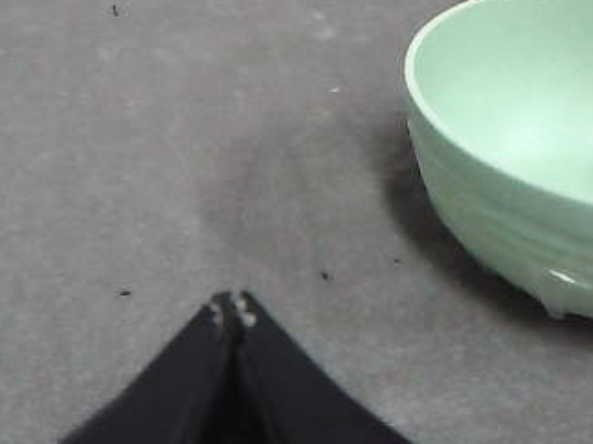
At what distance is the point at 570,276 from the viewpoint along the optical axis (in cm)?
24.9

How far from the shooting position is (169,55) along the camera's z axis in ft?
1.46

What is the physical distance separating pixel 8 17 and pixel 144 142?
6.72 inches

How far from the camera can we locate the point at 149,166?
0.37 meters

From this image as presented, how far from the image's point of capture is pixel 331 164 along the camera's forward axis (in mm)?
367

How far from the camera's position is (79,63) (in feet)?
1.44

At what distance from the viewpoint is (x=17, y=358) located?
11.00 inches

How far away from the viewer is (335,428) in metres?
0.09

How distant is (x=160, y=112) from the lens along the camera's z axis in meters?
0.40

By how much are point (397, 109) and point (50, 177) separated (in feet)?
0.54

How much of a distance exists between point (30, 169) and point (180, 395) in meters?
0.29

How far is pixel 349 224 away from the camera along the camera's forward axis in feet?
1.10

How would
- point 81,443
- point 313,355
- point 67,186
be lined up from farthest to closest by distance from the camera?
point 67,186, point 313,355, point 81,443

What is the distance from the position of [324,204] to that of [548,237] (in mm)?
119

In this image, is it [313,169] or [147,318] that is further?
[313,169]

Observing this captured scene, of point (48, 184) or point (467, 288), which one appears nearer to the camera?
point (467, 288)

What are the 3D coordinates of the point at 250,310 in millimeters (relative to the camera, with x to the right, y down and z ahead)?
(-7, 13, 127)

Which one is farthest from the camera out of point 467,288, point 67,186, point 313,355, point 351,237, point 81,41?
point 81,41

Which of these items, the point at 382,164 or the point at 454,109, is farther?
the point at 382,164

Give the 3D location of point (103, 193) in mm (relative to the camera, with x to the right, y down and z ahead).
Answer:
(-82, -12, 350)

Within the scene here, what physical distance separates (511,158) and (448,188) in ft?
0.26

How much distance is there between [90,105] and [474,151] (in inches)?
8.82

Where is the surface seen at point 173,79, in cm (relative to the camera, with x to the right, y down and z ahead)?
(-6.4, -7.4, 42.4)
